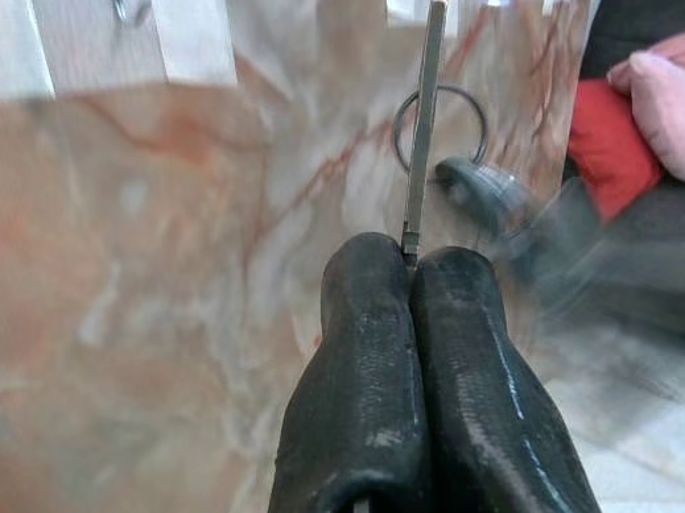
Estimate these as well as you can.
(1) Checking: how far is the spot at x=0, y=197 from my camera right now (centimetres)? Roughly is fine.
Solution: around 16 centimetres
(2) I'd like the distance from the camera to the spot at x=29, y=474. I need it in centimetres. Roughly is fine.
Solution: around 19 centimetres
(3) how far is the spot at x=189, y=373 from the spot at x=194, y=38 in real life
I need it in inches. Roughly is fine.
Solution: around 6 inches
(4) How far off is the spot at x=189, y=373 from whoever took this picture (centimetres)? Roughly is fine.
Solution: around 25 centimetres
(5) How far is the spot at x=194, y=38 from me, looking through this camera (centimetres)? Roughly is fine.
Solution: around 20 centimetres
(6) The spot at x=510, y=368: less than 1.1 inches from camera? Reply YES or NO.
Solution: NO
